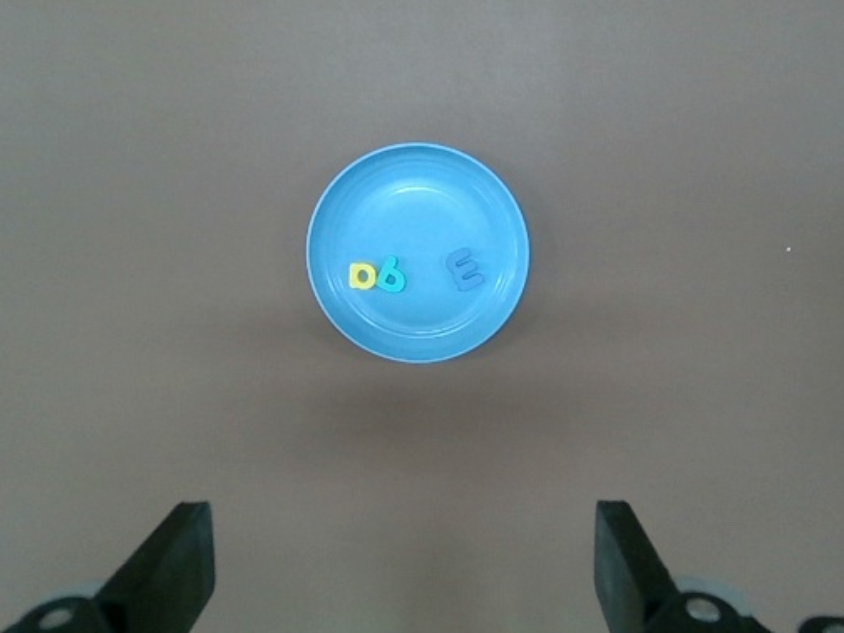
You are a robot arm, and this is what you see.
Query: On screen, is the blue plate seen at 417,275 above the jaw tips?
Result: Yes
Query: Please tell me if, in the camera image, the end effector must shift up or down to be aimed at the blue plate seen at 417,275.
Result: Up
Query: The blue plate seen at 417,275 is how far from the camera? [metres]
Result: Around 0.597 metres
